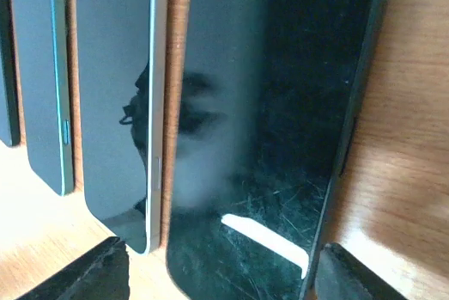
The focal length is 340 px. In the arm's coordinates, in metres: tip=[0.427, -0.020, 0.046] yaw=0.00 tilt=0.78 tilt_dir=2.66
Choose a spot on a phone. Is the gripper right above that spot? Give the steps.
Phone: at (285, 11)
Where the gripper would land: (273, 227)
Gap right in the picture ~ 0.005 m
Gap up in the picture ~ 0.068 m
Picture right, in the arm's axes = (cos(yaw), sin(yaw)) = (cos(0.00), sin(0.00)) = (1.000, 0.000)
Picture up, in the arm's axes = (-sin(yaw), cos(yaw)) = (0.000, 1.000)
Move = gap right * picture right + gap up * picture up = 0.005 * (1.000, 0.000) + 0.068 * (0.000, 1.000) = (0.005, 0.068) m
Target = tip + move = (0.427, -0.020) + (0.005, 0.068) = (0.432, 0.048) m
Length of the move = sqrt(0.005**2 + 0.068**2) = 0.068 m
Lined up (within 0.02 m)? 0.068 >= 0.02, so no
